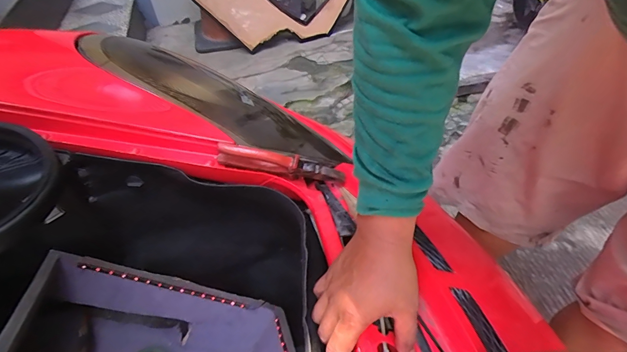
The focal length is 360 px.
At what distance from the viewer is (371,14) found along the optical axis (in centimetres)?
30.1

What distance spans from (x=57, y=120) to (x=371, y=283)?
0.500 metres

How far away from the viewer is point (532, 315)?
607 mm

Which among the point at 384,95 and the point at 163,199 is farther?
the point at 163,199

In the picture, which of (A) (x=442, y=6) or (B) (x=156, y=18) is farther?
(B) (x=156, y=18)

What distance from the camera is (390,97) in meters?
0.331

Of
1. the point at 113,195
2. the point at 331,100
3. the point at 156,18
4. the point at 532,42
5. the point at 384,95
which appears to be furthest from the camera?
the point at 156,18

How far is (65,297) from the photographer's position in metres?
0.568

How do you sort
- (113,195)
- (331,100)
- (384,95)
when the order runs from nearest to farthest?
(384,95) → (113,195) → (331,100)

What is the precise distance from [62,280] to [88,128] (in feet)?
0.778

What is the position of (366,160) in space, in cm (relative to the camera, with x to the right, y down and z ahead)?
(5.4, -1.6, 36.6)

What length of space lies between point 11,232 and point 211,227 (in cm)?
28.9

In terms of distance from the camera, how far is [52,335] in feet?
1.754

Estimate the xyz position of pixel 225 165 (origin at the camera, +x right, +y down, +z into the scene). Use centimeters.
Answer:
(-13.8, -1.7, 56.5)

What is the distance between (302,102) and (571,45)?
3.952ft

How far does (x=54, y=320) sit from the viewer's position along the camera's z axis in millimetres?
560

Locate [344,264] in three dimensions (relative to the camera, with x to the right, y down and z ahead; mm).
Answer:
(35, 100, 406)

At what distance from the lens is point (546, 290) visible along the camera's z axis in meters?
0.950

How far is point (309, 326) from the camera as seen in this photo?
1.406ft

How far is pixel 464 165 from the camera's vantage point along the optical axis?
2.123 ft

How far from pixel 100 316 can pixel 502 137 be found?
0.739 m

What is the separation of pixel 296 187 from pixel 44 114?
15.16 inches

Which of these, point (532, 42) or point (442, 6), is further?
point (532, 42)
